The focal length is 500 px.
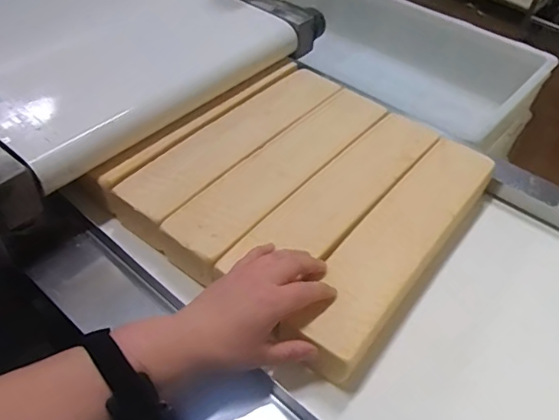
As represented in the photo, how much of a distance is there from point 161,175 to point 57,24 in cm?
64.4

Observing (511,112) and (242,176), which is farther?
(511,112)

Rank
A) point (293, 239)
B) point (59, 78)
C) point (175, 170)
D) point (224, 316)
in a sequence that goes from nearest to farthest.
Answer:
point (224, 316) → point (293, 239) → point (175, 170) → point (59, 78)

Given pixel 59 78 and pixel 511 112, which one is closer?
pixel 511 112

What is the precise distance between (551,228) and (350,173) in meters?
0.263

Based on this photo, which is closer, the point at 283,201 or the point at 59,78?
the point at 283,201

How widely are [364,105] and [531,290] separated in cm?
31.2

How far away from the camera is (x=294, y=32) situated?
0.712 m

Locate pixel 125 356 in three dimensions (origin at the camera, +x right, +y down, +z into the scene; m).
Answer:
(-0.118, 0.112, 0.379)

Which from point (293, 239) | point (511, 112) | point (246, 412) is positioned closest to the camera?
point (246, 412)

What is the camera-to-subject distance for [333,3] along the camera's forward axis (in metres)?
1.163

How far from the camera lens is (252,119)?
2.090 ft

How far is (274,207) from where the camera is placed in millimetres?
541

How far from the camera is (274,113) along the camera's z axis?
2.114ft

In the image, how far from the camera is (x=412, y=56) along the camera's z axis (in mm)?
1156

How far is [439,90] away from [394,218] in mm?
745

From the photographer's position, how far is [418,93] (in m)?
1.205

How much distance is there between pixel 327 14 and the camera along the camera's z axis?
3.831 ft

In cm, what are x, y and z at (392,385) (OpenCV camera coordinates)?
(10.8, 16.8, 47.3)

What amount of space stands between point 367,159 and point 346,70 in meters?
0.686

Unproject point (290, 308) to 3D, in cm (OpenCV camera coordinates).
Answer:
(1.0, 8.5, 42.8)

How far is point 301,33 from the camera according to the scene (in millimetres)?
733

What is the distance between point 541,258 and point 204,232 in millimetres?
394
